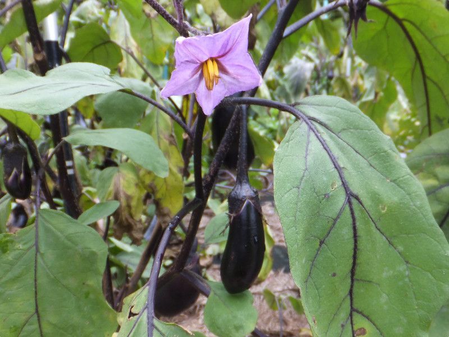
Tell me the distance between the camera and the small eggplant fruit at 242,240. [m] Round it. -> 0.35 meters
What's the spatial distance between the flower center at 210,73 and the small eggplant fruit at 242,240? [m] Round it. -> 0.11 meters
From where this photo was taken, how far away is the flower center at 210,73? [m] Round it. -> 0.29 meters
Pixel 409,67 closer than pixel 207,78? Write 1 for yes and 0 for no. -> 0
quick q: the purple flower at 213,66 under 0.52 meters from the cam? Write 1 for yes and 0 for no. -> 1
